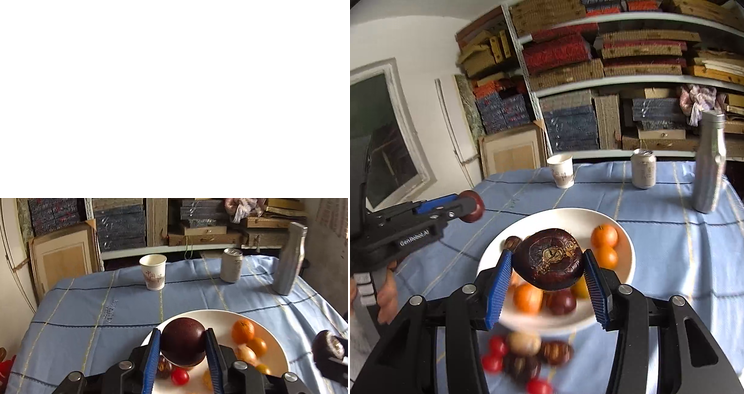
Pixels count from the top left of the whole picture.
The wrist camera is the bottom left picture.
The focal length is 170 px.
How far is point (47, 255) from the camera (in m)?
0.998
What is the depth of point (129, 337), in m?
0.332
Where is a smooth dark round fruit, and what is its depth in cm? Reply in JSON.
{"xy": [183, 342], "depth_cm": 11.2}
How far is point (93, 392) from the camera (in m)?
0.062
